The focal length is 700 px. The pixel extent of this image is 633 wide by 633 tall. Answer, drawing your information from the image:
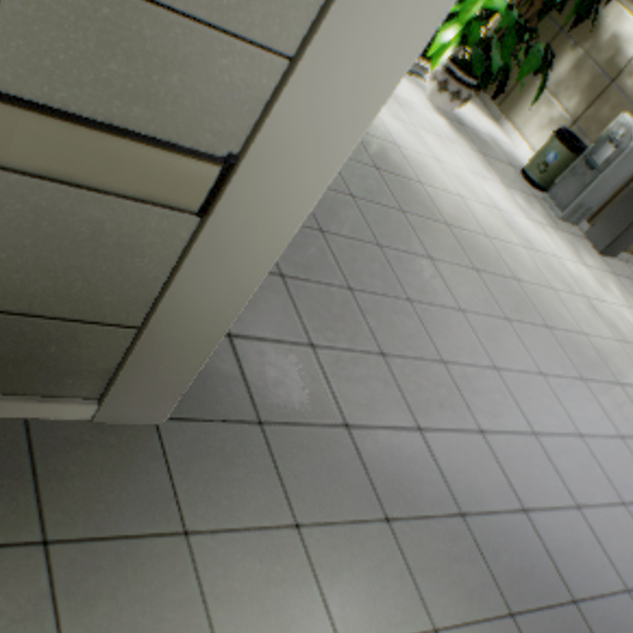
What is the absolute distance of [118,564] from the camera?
2.16 meters

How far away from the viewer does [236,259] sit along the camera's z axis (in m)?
2.13

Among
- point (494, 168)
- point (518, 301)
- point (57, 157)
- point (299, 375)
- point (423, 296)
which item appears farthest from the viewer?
point (494, 168)

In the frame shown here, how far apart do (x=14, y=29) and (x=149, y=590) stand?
1.63 metres

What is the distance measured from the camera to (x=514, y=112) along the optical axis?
8509 millimetres

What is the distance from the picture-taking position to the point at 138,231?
1.95 metres

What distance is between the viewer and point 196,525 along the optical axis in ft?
7.99

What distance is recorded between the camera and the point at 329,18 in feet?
5.43

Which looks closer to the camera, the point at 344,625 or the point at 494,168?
the point at 344,625

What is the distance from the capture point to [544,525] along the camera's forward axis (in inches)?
143

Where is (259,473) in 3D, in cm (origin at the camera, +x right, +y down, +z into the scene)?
(-24, 65, 278)

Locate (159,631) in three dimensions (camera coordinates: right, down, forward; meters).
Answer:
(-0.50, 1.00, 2.08)

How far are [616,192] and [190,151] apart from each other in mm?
6548

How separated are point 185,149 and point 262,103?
22 centimetres

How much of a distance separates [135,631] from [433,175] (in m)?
5.01

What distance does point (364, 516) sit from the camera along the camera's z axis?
9.64 ft

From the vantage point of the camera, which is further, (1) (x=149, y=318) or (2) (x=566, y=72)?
(2) (x=566, y=72)

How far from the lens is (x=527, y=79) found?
8.44 m

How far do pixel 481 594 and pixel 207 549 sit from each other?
4.40ft

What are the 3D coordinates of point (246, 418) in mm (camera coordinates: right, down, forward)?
(-308, 454, 2956)

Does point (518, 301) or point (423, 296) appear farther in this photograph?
point (518, 301)

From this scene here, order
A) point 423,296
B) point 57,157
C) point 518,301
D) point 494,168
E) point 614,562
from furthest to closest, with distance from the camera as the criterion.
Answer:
point 494,168
point 518,301
point 423,296
point 614,562
point 57,157

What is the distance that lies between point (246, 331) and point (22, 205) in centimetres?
170
